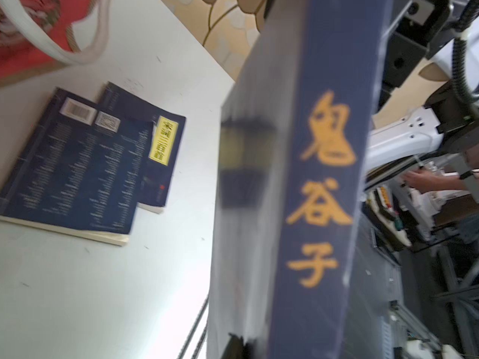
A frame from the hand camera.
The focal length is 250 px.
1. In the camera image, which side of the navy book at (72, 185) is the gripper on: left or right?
Right.
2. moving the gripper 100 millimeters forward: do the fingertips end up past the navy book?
Nope.
